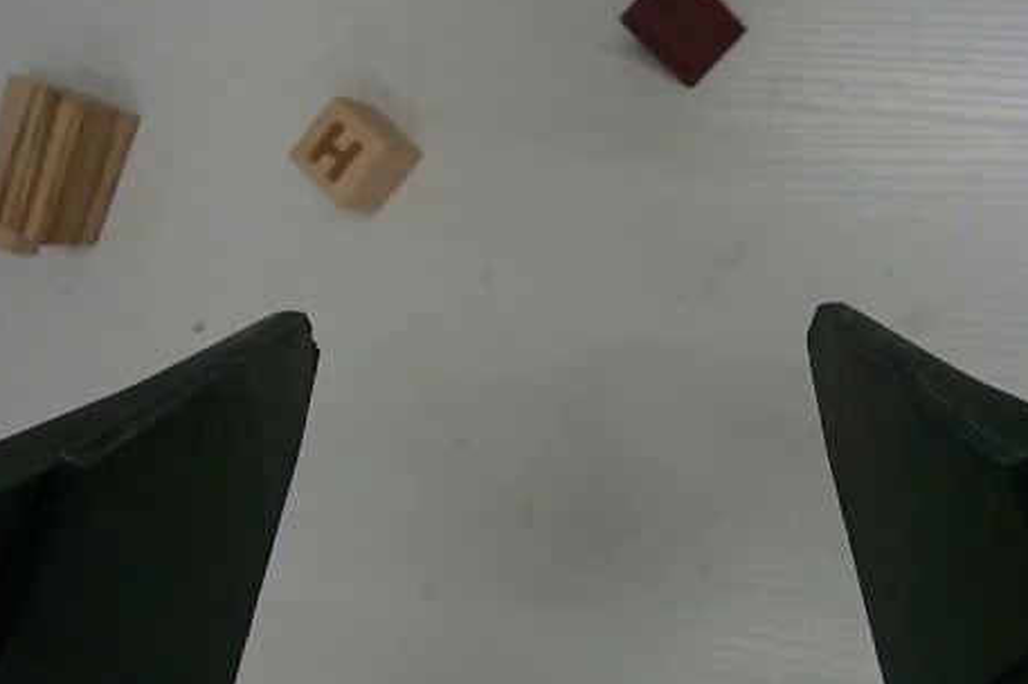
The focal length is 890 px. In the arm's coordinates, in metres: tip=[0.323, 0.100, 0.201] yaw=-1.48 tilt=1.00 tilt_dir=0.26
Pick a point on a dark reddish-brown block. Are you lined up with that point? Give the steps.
Dark reddish-brown block: at (678, 21)
Where the gripper would land if lowered vertically: (707, 313)
Error right in the image: about -0.003 m
Error up in the image: about 0.100 m
Image right, in the arm's axes = (cos(yaw), sin(yaw)) = (cos(-1.48), sin(-1.48)) = (0.091, -0.996)
Image up, in the arm's axes = (-sin(yaw), cos(yaw)) = (0.996, 0.091)
Move = error right * image right + error up * image up = -0.003 * (0.091, -0.996) + 0.100 * (0.996, 0.091) = (0.099, 0.012) m
New position = tip + move = (0.323, 0.100) + (0.099, 0.012) = (0.422, 0.112) m
Length of the move = sqrt(0.099^2 + 0.012^2) = 0.100 m
Lined up (within 0.02 m)? 0.100 >= 0.02, so no
